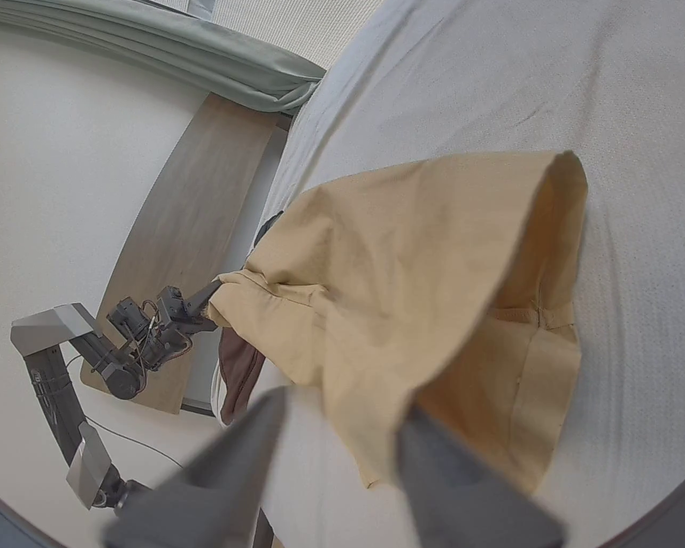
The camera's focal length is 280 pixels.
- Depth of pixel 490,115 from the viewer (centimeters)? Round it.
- 20 centimeters.
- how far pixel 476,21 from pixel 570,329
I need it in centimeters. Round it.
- 36 centimeters.
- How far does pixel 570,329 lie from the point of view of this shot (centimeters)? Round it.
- 12 centimeters.
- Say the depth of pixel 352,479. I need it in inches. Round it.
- 9 inches.
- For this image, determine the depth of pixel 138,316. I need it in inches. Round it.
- 16 inches.
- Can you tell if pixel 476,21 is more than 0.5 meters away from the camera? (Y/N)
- N.
